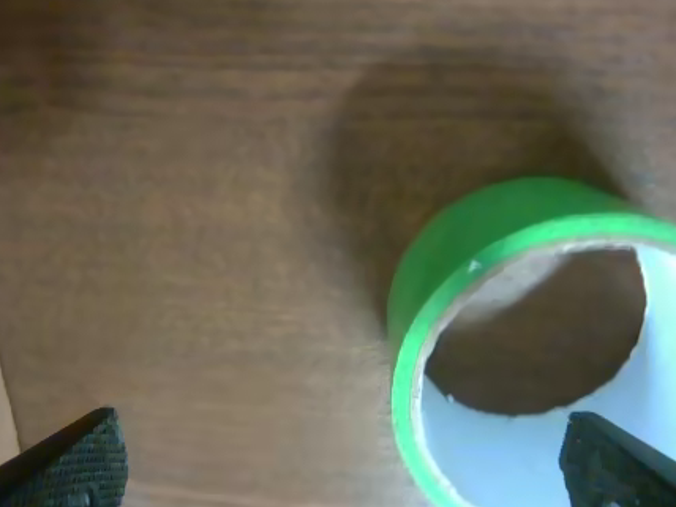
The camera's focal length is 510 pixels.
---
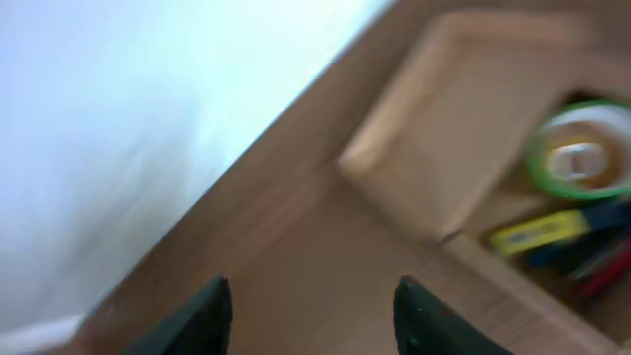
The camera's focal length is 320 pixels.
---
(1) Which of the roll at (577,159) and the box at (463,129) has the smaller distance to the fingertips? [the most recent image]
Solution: box
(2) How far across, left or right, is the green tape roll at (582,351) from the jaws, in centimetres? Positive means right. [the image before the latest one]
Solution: 7.7
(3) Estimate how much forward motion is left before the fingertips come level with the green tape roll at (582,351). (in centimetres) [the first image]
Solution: 6.8
